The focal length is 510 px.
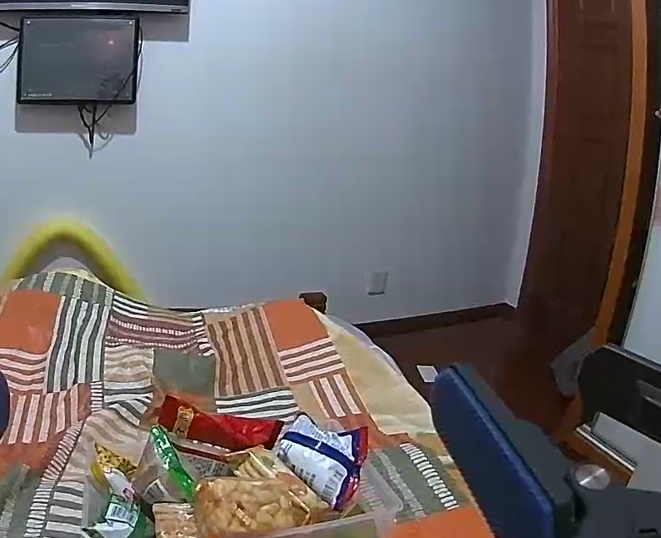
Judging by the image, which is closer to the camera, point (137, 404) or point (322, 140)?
point (137, 404)

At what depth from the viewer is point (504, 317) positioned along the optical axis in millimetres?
2611

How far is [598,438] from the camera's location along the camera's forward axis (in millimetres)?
1407

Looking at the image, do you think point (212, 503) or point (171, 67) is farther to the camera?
point (171, 67)

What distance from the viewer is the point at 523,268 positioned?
2507mm

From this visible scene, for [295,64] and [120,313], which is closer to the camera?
[120,313]

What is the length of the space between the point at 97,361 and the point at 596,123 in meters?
2.149

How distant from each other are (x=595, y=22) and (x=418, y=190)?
1155 millimetres

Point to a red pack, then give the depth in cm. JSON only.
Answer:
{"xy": [222, 424], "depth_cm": 45.4}

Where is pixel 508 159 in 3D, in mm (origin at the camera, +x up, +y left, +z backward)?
(503, -881, -2360)

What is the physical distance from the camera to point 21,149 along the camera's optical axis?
4.649ft

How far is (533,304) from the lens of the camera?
2438 mm

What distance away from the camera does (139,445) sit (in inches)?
24.54

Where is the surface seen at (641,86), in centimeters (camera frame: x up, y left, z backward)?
(46.3, -89.6, -117.4)

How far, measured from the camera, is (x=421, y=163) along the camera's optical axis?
6.997ft

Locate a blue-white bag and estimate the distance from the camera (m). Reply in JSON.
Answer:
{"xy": [325, 456], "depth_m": 0.436}

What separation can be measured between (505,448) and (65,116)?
1.708 meters

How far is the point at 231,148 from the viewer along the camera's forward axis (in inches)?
68.75

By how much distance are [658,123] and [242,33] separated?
1.391m
